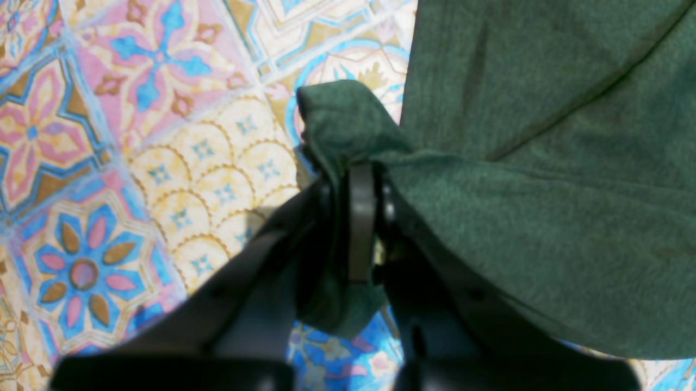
the spot at column 107, row 38 camera depth: 17 cm
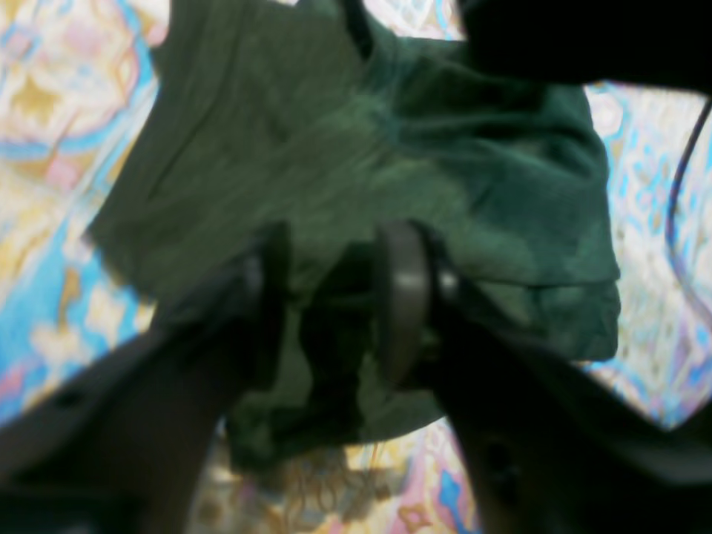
the spot at column 360, row 481 camera depth: 18 cm
